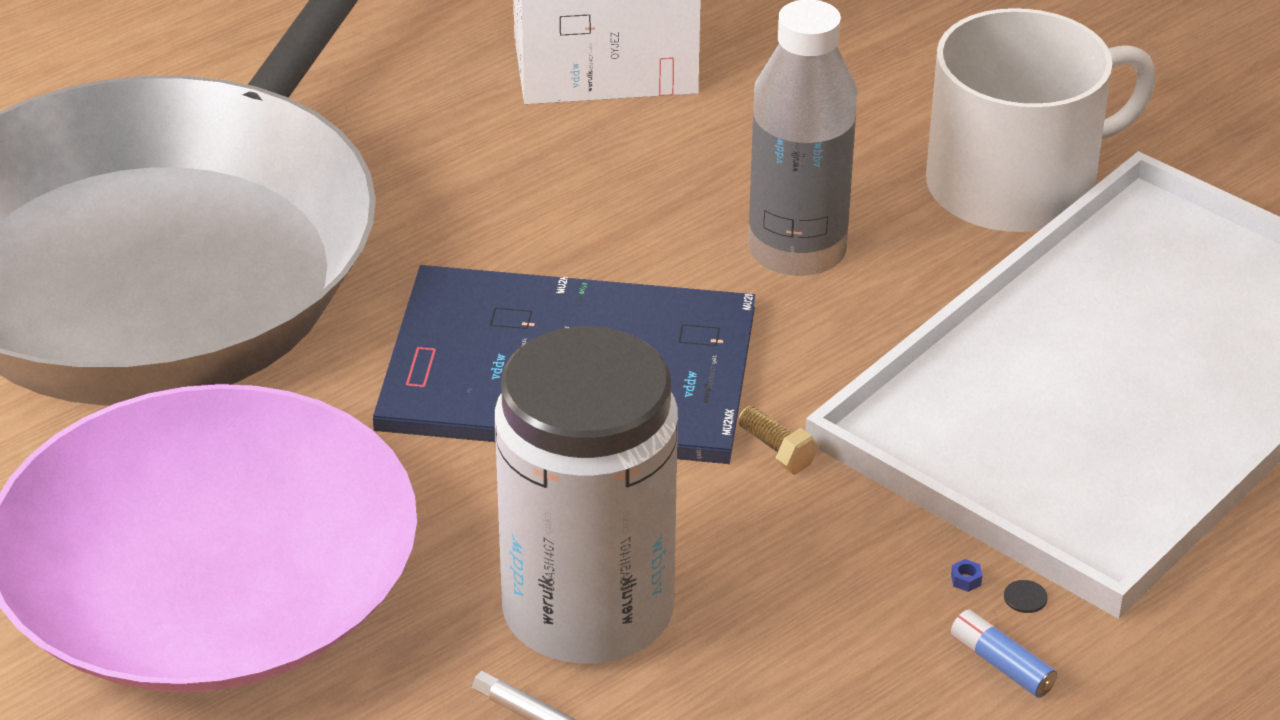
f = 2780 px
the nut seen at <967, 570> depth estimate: 1.3 m
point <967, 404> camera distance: 1.3 m
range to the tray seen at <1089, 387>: 1.4 m
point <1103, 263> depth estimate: 1.4 m
